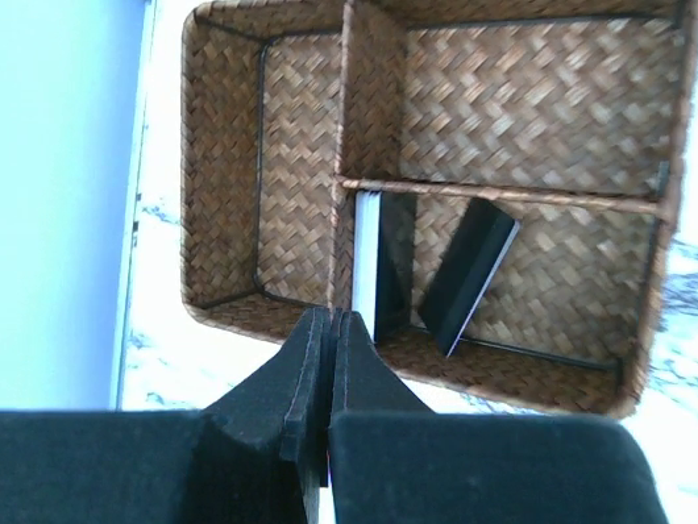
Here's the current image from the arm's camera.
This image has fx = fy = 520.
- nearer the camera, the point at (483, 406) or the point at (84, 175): the point at (483, 406)
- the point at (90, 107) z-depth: 43.8 centimeters
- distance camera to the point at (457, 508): 2.9 centimeters
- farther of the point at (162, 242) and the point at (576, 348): the point at (162, 242)
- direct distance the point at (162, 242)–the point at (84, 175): 9.5 centimeters
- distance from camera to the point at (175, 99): 41.1 centimeters
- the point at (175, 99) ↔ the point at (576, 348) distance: 34.4 centimeters
